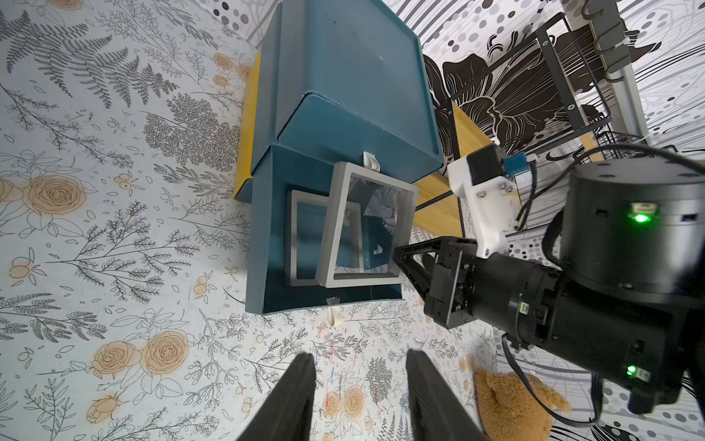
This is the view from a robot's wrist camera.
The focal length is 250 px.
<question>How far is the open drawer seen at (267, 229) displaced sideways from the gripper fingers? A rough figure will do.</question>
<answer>Left 9 centimetres</answer>
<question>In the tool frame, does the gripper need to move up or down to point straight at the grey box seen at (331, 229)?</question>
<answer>Down</answer>
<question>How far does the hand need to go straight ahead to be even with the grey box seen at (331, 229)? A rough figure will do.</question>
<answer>~14 centimetres</answer>
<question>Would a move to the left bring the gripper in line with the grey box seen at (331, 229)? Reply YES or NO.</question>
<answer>YES</answer>
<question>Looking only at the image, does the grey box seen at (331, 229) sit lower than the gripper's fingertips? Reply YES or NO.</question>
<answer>NO</answer>
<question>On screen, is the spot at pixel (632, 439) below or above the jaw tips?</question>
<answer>Below</answer>
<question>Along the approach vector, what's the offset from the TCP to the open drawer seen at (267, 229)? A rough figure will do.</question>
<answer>~15 centimetres</answer>
